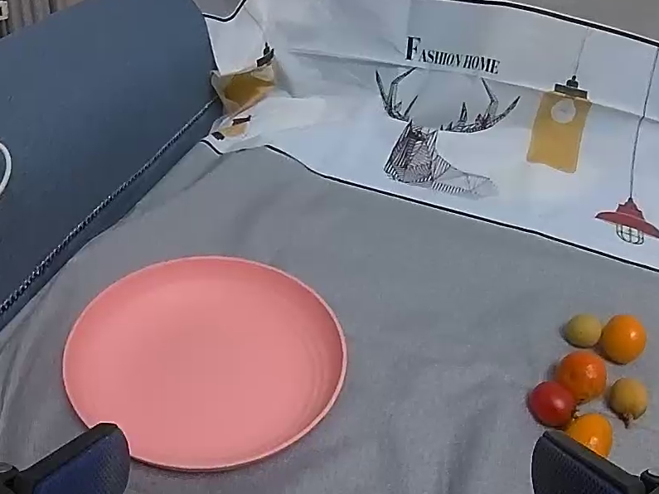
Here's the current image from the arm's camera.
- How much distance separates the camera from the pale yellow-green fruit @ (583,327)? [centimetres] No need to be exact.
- 47 cm
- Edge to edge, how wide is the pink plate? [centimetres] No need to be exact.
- 19 cm
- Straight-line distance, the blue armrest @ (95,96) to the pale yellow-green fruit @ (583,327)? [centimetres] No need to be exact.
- 45 cm
